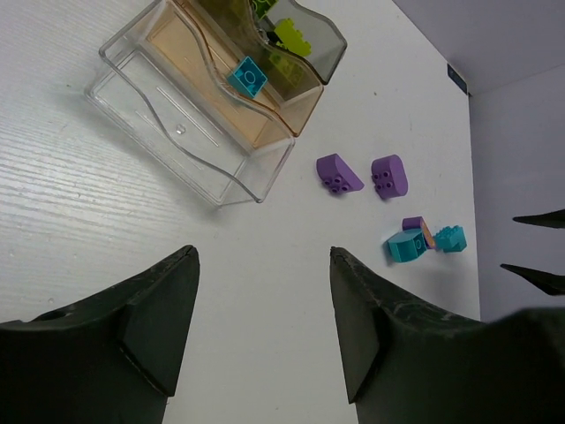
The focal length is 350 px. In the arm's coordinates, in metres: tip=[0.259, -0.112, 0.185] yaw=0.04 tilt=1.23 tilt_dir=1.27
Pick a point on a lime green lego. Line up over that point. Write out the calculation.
Lime green lego: pixel (289, 35)
Spot straight below the gripper: (122, 270)
Offset right in the picture ~ 0.141 m
Offset up in the picture ~ 0.266 m
Picture right, in the arm's axes = (cos(yaw), sin(yaw)) = (cos(0.04), sin(0.04)) = (0.999, 0.040)
Picture up, in the arm's axes = (-sin(yaw), cos(yaw)) = (-0.040, 0.999)
Move = offset right * picture right + offset up * picture up = 0.141 * (0.999, 0.040) + 0.266 * (-0.040, 0.999) = (0.130, 0.271) m
New position = tip + move = (0.259, -0.112) + (0.130, 0.271) = (0.389, 0.159) m
Length of the move = sqrt(0.130**2 + 0.271**2) = 0.301 m
Lined up before moving (within 0.02 m)? 0.301 >= 0.02, so no
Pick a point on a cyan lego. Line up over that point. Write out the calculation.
Cyan lego: pixel (248, 79)
Spot straight below the gripper: (122, 270)
Offset right in the picture ~ 0.101 m
Offset up in the picture ~ 0.203 m
Picture right, in the arm's axes = (cos(yaw), sin(yaw)) = (cos(0.04), sin(0.04)) = (0.999, 0.040)
Picture up, in the arm's axes = (-sin(yaw), cos(yaw)) = (-0.040, 0.999)
Move = offset right * picture right + offset up * picture up = 0.101 * (0.999, 0.040) + 0.203 * (-0.040, 0.999) = (0.093, 0.207) m
New position = tip + move = (0.259, -0.112) + (0.093, 0.207) = (0.352, 0.095) m
Length of the move = sqrt(0.093**2 + 0.207**2) = 0.227 m
Lined up before moving (within 0.02 m)? 0.227 >= 0.02, so no
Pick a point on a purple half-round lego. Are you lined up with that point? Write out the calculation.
Purple half-round lego: pixel (389, 176)
Spot straight below the gripper: (122, 270)
Offset right in the picture ~ 0.346 m
Offset up in the picture ~ 0.146 m
Picture right, in the arm's axes = (cos(yaw), sin(yaw)) = (cos(0.04), sin(0.04)) = (0.999, 0.040)
Picture up, in the arm's axes = (-sin(yaw), cos(yaw)) = (-0.040, 0.999)
Move = offset right * picture right + offset up * picture up = 0.346 * (0.999, 0.040) + 0.146 * (-0.040, 0.999) = (0.340, 0.160) m
New position = tip + move = (0.259, -0.112) + (0.340, 0.160) = (0.599, 0.048) m
Length of the move = sqrt(0.340**2 + 0.160**2) = 0.376 m
Lined up (within 0.02 m)? 0.376 >= 0.02, so no
